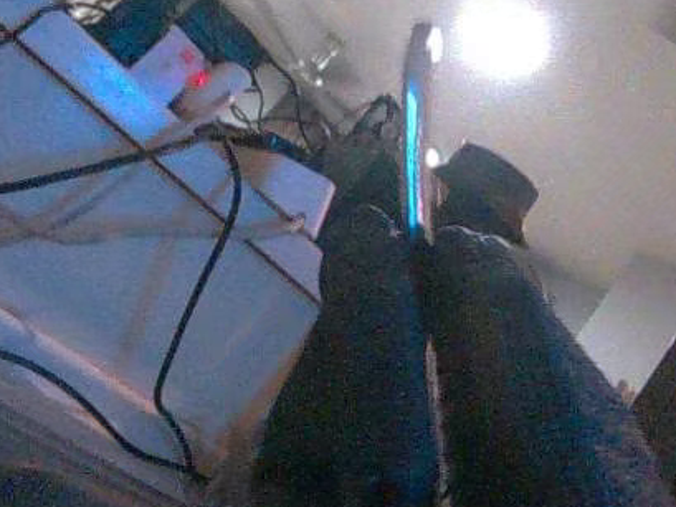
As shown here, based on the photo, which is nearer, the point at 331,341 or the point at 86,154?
the point at 331,341

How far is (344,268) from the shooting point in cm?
8.5

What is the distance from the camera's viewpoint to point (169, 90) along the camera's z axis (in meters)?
0.588

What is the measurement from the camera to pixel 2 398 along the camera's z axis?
504mm

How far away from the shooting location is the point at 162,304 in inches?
23.63

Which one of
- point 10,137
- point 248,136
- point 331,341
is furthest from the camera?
point 248,136

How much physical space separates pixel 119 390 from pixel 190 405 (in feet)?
0.224

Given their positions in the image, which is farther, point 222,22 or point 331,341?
point 222,22

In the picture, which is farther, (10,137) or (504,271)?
(10,137)

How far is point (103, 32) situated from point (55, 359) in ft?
0.913

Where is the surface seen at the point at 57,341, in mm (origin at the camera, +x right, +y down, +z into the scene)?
(-234, 72, 570)

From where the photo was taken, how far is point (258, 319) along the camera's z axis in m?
0.642

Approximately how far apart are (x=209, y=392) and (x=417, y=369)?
0.594 m

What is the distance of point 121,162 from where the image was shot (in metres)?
0.487

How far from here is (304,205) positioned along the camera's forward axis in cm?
58.4

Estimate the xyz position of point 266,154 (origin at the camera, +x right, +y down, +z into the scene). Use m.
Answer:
(-0.062, -0.087, 0.582)

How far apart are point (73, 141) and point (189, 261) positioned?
0.473 ft

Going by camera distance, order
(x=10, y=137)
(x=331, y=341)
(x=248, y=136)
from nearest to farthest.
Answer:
(x=331, y=341) → (x=10, y=137) → (x=248, y=136)

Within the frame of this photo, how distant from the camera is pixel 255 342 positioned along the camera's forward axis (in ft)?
2.125

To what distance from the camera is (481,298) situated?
0.078 m

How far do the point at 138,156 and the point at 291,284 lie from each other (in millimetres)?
207

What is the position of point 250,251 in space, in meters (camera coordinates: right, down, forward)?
(-0.080, -0.002, 0.615)
